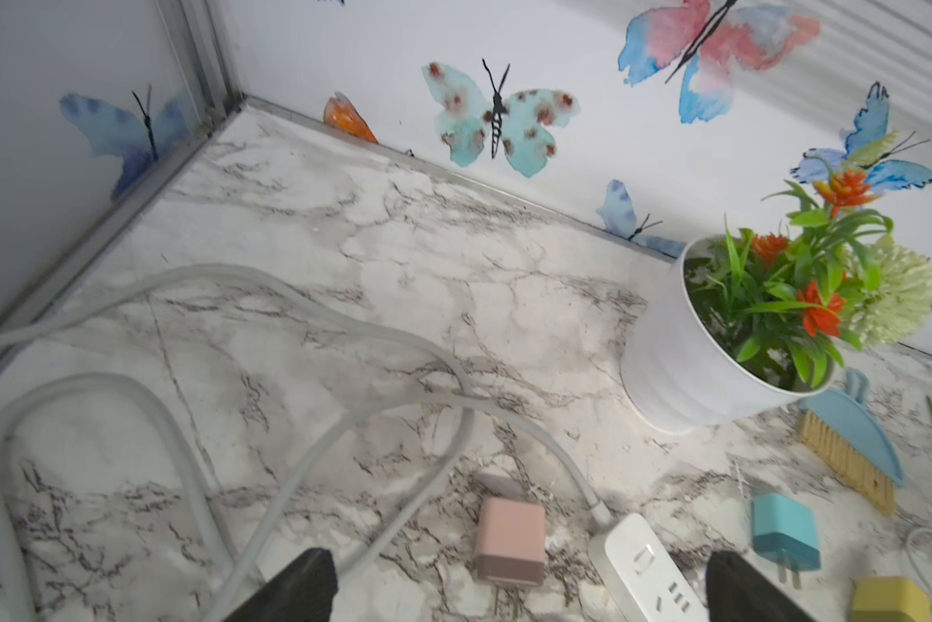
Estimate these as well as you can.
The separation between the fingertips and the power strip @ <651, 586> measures 8.1 in.
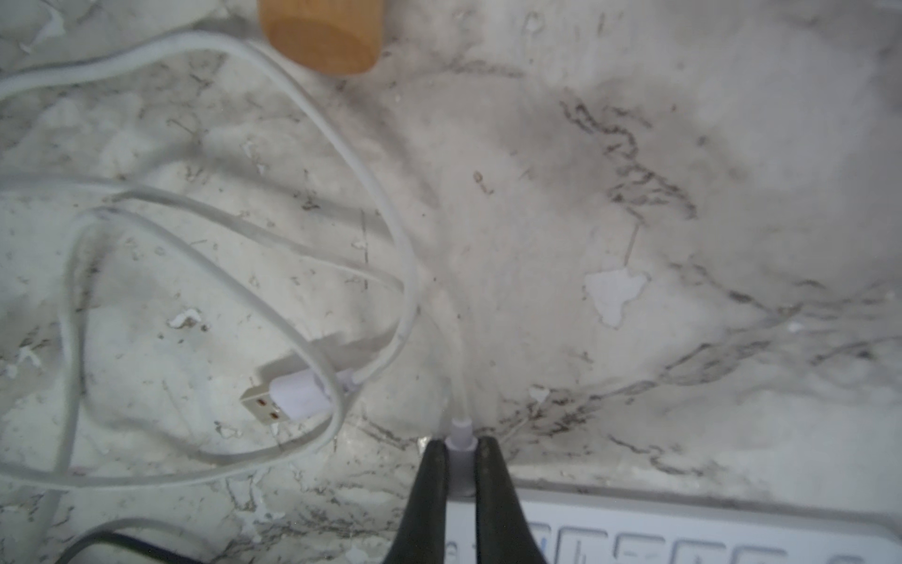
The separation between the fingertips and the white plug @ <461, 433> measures 0.3 in.
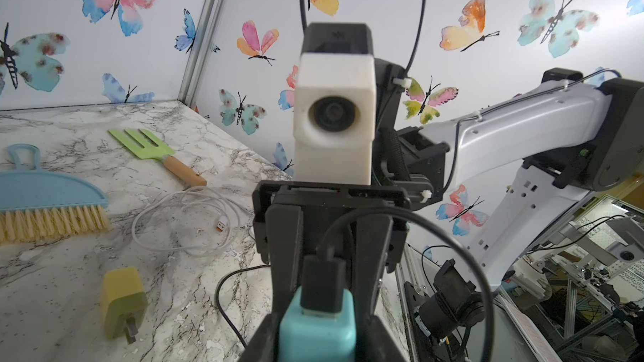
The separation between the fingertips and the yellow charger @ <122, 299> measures 8.7 in.
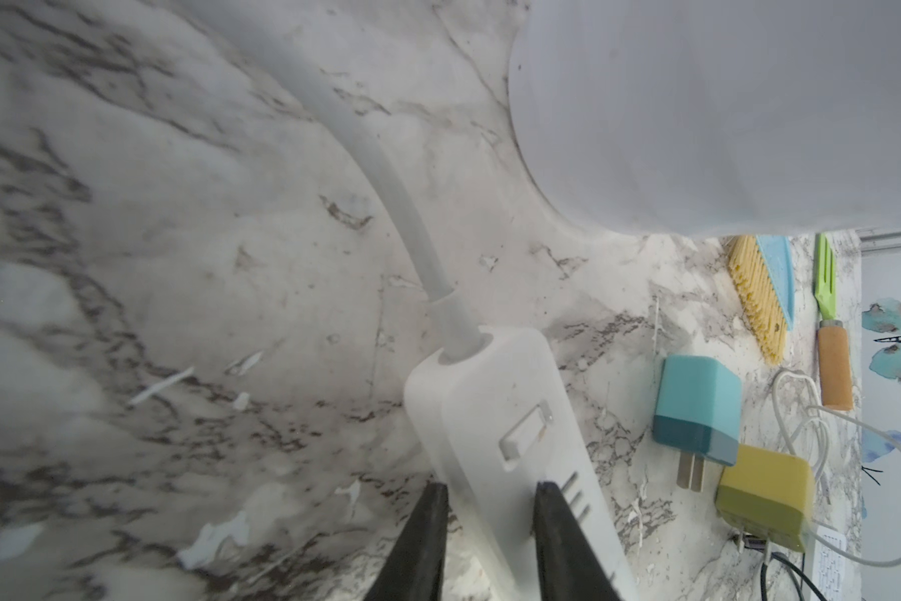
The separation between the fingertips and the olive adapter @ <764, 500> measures 8.1 in.
